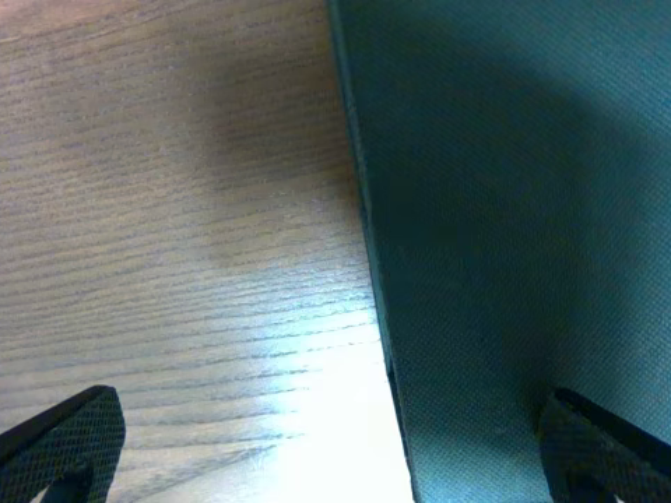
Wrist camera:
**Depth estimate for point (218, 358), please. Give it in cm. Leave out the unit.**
18.4

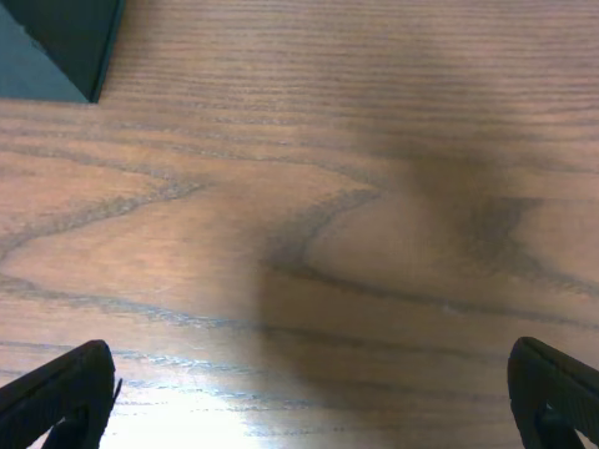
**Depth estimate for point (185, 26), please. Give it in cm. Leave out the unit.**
22.2

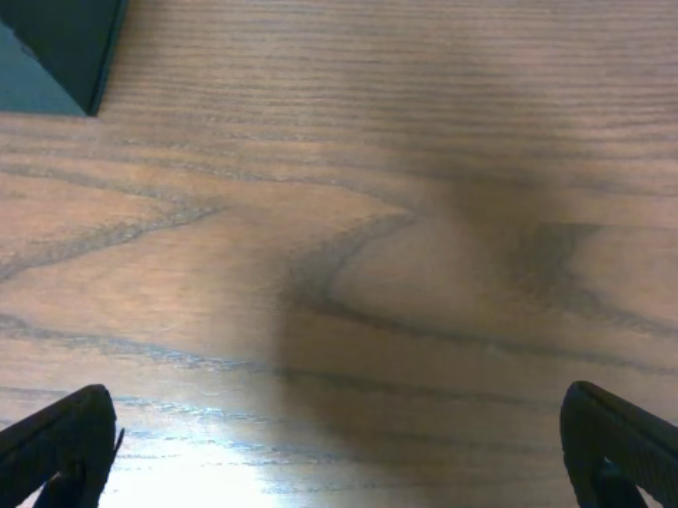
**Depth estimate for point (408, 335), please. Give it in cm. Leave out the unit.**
18.1

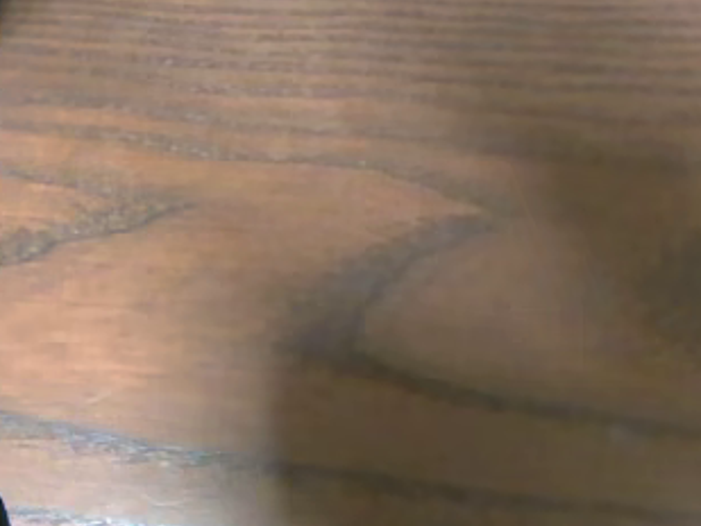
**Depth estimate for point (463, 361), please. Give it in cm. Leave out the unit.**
18.3

